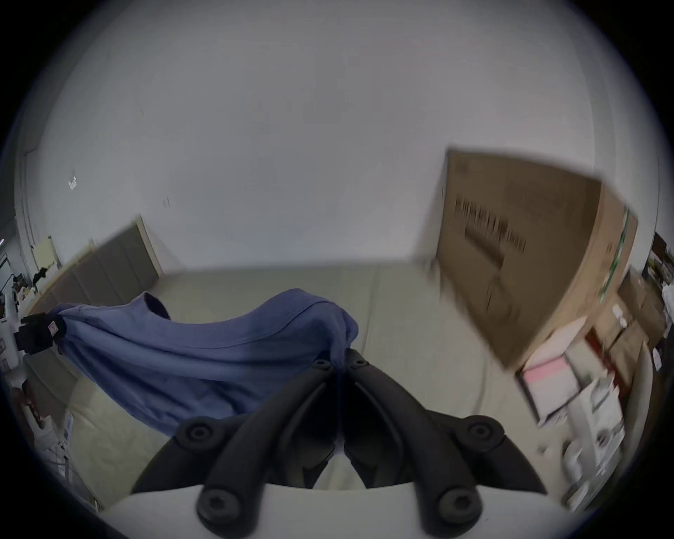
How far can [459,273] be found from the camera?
24.04 inches

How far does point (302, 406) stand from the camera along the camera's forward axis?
0.220 feet

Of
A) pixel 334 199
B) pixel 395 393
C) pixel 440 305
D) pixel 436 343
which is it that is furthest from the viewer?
pixel 334 199

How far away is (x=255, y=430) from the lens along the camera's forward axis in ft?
0.159

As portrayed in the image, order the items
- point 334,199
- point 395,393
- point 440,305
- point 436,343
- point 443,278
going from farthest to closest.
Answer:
point 334,199
point 443,278
point 440,305
point 436,343
point 395,393

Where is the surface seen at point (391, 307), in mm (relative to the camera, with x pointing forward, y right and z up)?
(486, 138, -94)

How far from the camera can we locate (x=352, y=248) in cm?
86.3

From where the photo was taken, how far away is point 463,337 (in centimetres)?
38.6

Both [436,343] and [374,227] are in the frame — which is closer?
[436,343]

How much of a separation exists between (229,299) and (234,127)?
2.006ft

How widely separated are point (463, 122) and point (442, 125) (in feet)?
0.318

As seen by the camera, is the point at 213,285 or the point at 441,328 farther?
the point at 213,285

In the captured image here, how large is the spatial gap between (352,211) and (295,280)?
1.185ft

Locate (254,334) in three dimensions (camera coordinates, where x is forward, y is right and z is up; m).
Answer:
(0.168, -0.076, -0.060)

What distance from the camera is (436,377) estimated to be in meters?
0.318

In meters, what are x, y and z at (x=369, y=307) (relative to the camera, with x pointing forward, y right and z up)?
(0.489, 0.082, -0.094)

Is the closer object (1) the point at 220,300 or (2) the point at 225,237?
(1) the point at 220,300

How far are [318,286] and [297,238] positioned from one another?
338mm

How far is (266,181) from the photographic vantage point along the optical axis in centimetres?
68.4

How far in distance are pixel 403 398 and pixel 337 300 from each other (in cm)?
45.4

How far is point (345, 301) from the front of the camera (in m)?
0.511

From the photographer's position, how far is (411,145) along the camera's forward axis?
1.972ft

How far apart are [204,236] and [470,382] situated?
111.0 centimetres
